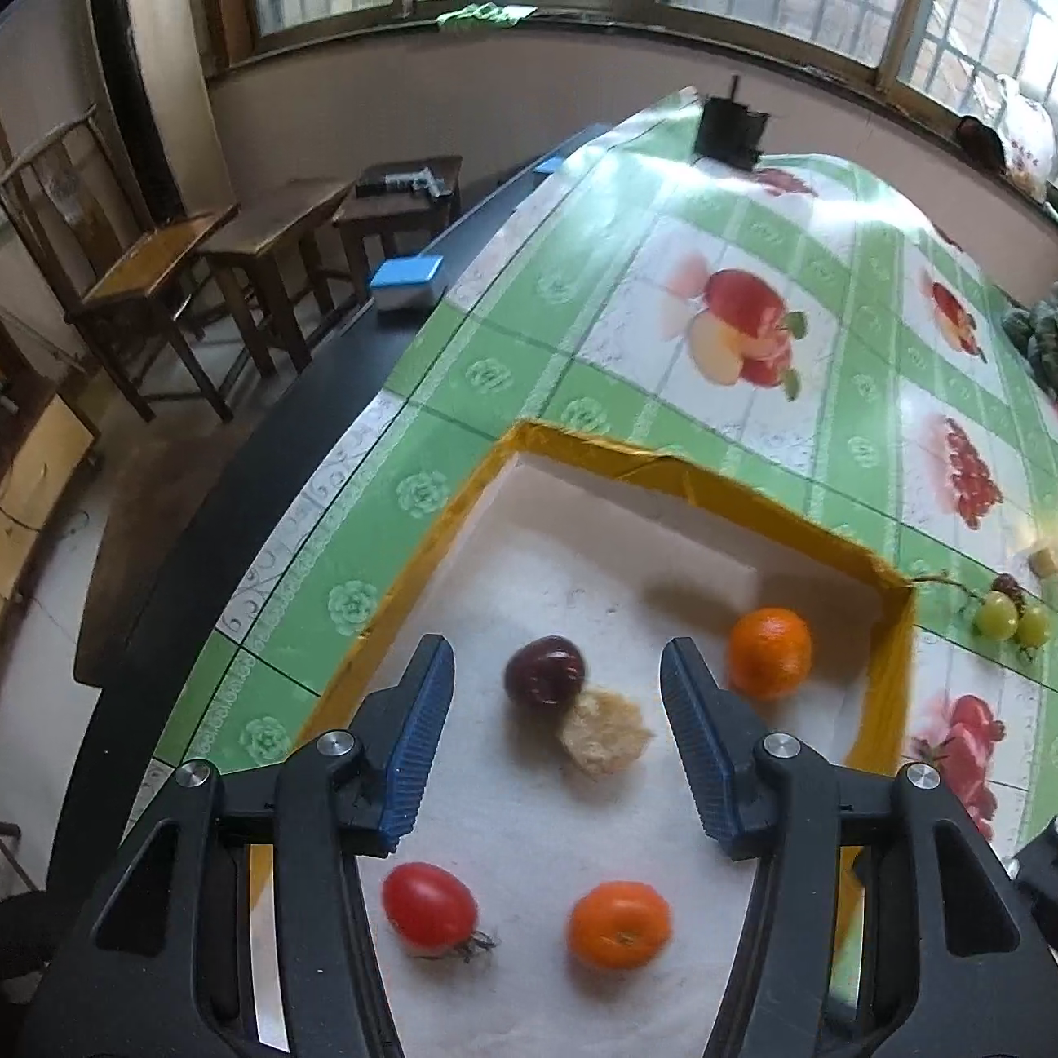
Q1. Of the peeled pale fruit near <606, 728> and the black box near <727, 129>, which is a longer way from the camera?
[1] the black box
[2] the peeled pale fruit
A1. [1] the black box

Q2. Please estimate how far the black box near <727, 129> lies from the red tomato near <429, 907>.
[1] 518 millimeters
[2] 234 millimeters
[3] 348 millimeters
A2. [1] 518 millimeters

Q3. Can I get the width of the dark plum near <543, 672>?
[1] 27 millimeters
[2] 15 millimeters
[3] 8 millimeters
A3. [1] 27 millimeters

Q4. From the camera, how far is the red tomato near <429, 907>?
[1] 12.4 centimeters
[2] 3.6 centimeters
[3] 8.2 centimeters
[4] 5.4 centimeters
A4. [1] 12.4 centimeters

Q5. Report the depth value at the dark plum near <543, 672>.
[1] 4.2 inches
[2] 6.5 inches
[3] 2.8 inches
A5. [2] 6.5 inches

